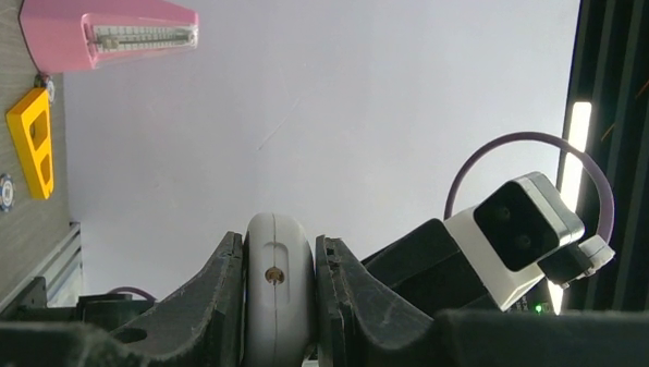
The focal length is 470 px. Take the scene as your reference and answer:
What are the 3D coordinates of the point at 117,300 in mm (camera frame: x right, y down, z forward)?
(-222, 124, 487)

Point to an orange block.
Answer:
(32, 139)

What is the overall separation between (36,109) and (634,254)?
8.881 ft

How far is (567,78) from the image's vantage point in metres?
0.946

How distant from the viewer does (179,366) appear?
50 mm

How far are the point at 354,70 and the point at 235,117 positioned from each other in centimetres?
22.5

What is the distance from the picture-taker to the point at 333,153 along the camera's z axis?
0.856 metres

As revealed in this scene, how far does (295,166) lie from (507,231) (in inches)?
24.33

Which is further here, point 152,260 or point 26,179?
point 152,260

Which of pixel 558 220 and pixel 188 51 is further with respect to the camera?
pixel 188 51

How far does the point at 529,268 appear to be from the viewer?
245mm

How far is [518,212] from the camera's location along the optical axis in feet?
0.797

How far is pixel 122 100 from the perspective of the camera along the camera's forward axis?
0.749 metres

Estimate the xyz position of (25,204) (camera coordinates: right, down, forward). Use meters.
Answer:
(-0.359, 0.025, 0.540)

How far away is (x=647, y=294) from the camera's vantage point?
2.449m

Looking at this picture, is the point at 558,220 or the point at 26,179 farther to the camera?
the point at 26,179

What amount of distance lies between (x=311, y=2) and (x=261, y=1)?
0.085 meters

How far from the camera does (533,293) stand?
321 mm
